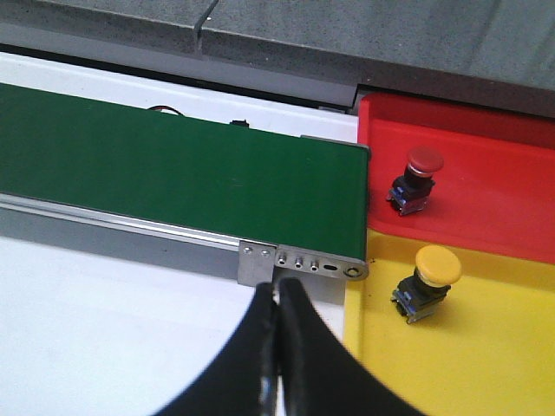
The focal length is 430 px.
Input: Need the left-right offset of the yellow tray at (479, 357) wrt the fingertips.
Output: 17.8 cm right.
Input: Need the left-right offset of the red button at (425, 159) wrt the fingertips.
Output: 15.1 cm right.
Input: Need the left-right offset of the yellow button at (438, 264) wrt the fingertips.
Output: 13.1 cm right.
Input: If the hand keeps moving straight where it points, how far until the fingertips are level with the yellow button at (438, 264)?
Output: 21.7 cm.
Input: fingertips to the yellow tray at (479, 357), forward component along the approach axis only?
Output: 21.4 cm.
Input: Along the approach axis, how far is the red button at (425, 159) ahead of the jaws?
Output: 33.4 cm.
